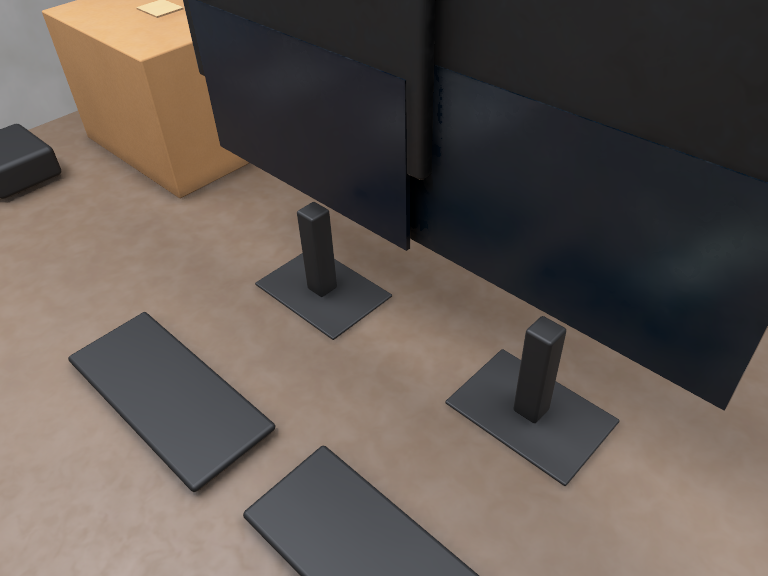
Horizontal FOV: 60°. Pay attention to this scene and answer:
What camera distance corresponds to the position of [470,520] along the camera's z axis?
3.498ft

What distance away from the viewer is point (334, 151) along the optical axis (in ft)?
3.77

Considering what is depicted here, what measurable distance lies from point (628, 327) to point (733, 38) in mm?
407

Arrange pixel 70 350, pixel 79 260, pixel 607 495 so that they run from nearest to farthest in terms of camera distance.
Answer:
1. pixel 607 495
2. pixel 70 350
3. pixel 79 260

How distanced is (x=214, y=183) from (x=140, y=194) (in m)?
0.20

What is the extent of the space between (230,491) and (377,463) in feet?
0.82

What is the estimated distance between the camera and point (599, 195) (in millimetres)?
845

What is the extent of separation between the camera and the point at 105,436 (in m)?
1.21

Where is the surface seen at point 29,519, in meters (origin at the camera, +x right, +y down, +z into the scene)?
(-0.581, 0.379, 1.091)

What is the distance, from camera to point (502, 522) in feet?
3.48

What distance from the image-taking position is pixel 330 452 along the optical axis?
1.14 meters

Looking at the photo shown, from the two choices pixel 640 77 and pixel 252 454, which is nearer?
pixel 640 77

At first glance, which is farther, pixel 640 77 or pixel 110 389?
pixel 110 389

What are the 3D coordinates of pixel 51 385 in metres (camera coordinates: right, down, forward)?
(-0.650, 0.191, 1.302)

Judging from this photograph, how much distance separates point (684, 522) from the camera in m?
1.05

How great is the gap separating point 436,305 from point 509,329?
165mm

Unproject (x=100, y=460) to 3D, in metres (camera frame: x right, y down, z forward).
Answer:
(-0.499, 0.303, 1.171)

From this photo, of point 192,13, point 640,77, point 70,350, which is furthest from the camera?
point 70,350

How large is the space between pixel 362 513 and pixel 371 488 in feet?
0.15

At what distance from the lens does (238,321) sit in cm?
141.8

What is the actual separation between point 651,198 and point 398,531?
61.4 cm

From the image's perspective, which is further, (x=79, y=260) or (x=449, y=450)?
(x=79, y=260)

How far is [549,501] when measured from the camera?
1.09m
